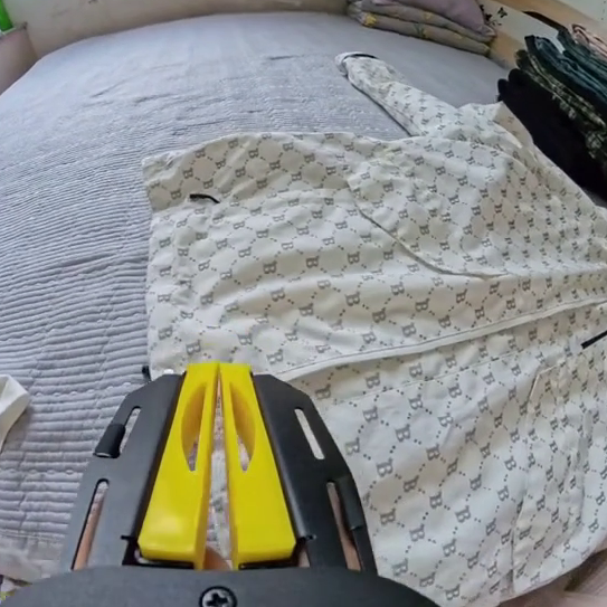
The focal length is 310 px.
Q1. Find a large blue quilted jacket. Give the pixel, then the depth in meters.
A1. No large blue quilted jacket in view, so I can't say.

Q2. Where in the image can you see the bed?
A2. (51, 177)

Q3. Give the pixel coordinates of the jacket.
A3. (399, 300)

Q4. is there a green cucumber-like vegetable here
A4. No

